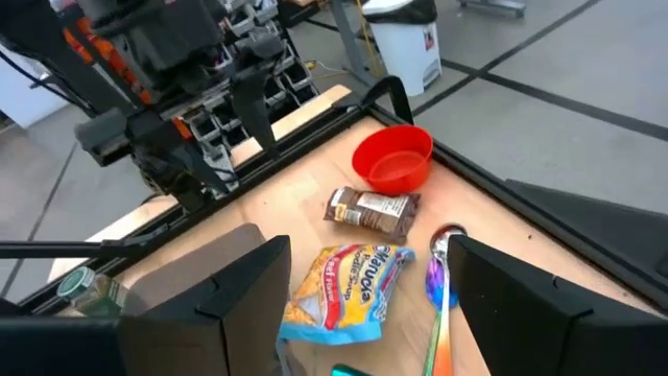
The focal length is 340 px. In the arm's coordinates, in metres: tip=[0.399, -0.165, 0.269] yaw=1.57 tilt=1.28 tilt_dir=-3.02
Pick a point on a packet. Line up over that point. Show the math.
Packet: at (337, 304)
Going straight down, the gripper lands: below the image
Error right in the image ~ -0.092 m
Error up in the image ~ 0.122 m
Image right, in the arm's axes = (cos(yaw), sin(yaw)) = (cos(1.57), sin(1.57)) = (0.001, 1.000)
Image up, in the arm's axes = (-sin(yaw), cos(yaw)) = (-1.000, 0.001)
Move = error right * image right + error up * image up = -0.092 * (0.001, 1.000) + 0.122 * (-1.000, 0.001) = (-0.122, -0.092) m
New position = tip + move = (0.399, -0.165) + (-0.122, -0.092) = (0.277, -0.257) m
Distance to move = sqrt((-0.122)**2 + (-0.092)**2) = 0.153 m
Already lined up (within 0.02 m)? 0.153 >= 0.02, so no
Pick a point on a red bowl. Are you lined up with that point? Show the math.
Red bowl: at (392, 155)
Going straight down, the gripper lands: below the image
Error right in the image ~ -0.005 m
Error up in the image ~ 0.387 m
Image right, in the arm's axes = (cos(yaw), sin(yaw)) = (cos(1.57), sin(1.57)) = (0.001, 1.000)
Image up, in the arm's axes = (-sin(yaw), cos(yaw)) = (-1.000, 0.001)
Move = error right * image right + error up * image up = -0.005 * (0.001, 1.000) + 0.387 * (-1.000, 0.001) = (-0.387, -0.005) m
New position = tip + move = (0.399, -0.165) + (-0.387, -0.005) = (0.012, -0.170) m
Distance to move = sqrt((-0.387)**2 + (-0.005)**2) = 0.387 m
Lined up (within 0.02 m)? 0.387 >= 0.02, so no
